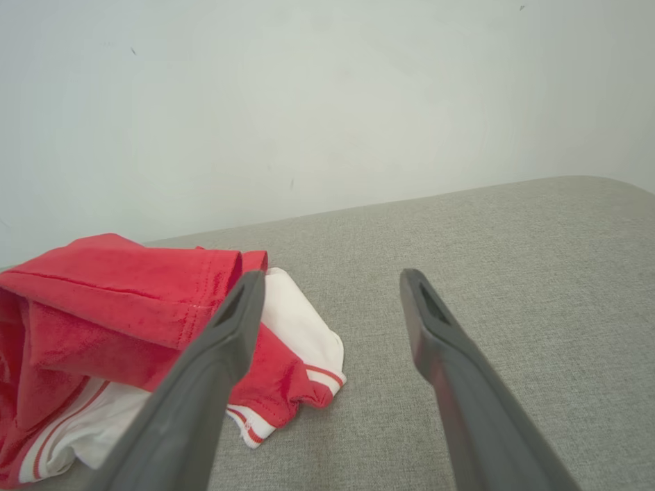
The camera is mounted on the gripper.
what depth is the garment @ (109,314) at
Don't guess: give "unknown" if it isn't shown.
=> 163mm.
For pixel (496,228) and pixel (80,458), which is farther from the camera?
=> Pixel (496,228).
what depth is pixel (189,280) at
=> 172mm.
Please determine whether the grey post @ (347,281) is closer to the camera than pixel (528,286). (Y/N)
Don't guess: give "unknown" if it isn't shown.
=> unknown
